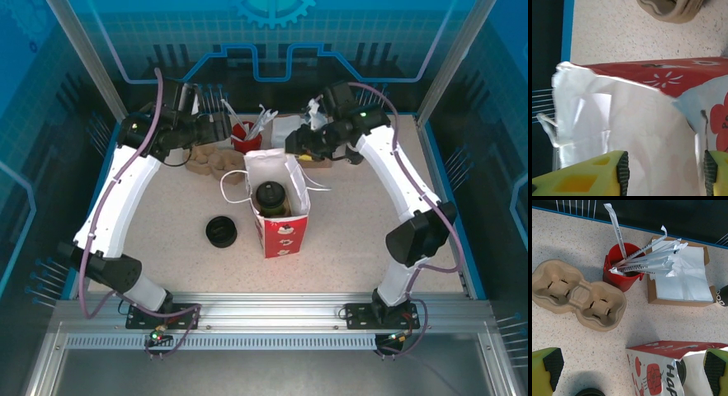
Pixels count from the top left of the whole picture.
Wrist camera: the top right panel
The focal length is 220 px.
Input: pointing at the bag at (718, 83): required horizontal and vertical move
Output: Move 2.8 centimetres to the right and 1.8 centimetres up to align with the bag at (718, 83).
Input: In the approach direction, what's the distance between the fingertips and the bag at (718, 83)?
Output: It's 3.8 centimetres.
